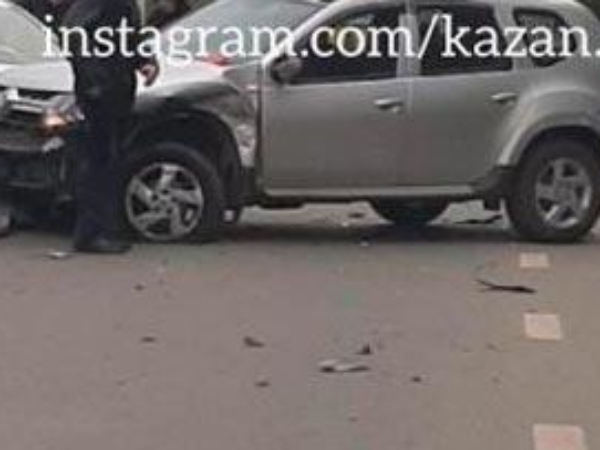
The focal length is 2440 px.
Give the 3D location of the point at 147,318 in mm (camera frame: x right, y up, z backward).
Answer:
(-772, -470, -12412)

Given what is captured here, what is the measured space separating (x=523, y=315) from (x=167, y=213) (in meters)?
3.67

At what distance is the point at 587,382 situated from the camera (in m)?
10.6

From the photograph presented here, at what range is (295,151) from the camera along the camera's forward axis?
51.9ft

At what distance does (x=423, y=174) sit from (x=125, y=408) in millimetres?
6708

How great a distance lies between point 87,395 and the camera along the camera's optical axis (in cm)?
1004

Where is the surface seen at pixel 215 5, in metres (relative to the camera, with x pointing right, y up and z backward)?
(-0.59, 1.55, -17.24)

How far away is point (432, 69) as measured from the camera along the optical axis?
16225mm

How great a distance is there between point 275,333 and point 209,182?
3963 mm

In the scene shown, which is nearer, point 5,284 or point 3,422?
point 3,422

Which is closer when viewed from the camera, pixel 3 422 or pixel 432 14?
pixel 3 422

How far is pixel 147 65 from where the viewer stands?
15520 mm

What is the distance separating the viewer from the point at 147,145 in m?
15.8

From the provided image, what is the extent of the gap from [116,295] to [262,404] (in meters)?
3.53

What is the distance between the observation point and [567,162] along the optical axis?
16512 millimetres

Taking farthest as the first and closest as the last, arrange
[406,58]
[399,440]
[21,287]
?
[406,58]
[21,287]
[399,440]

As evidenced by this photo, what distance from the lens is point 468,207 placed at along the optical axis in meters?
19.5

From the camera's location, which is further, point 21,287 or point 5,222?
point 5,222

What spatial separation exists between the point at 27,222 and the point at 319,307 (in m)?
4.33

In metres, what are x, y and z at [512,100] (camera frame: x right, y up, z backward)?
(1.42, 0.83, -16.28)

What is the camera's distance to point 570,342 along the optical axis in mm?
11878

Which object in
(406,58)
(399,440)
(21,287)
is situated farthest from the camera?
(406,58)

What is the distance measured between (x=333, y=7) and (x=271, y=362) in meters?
5.48
